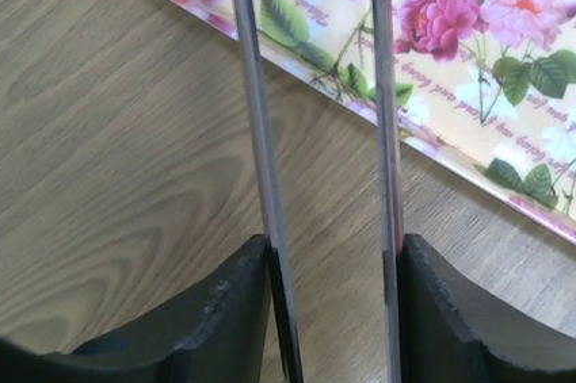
[request] Align with the floral tray near 554,33: left or right?
[reply] right
[request] how far ahead of the gripper tips is the floral tray near 554,33 along its axis
Measure in centimeters.
[reply] 9.7
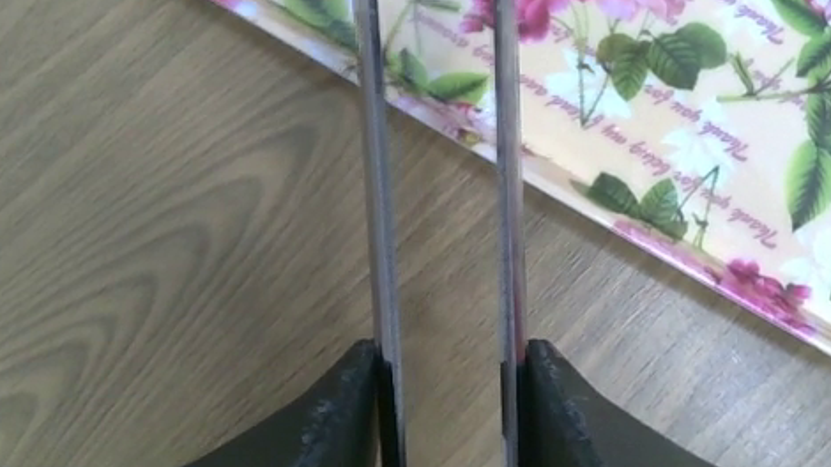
[request] Align with the tray near 736,61: left or right?
[reply] right
[request] how far ahead of the gripper tips is the tray near 736,61 along its axis
Measure in centimeters.
[reply] 9.2
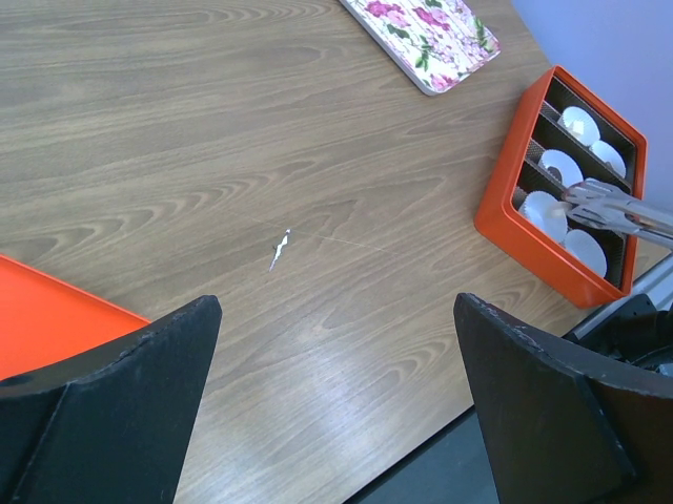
[request] Align with the orange box near 536,247: left or right?
[reply] right
[request] how far ahead of the gripper tips is the orange box near 536,247 along its axis
Measure in centimeters.
[reply] 23.3
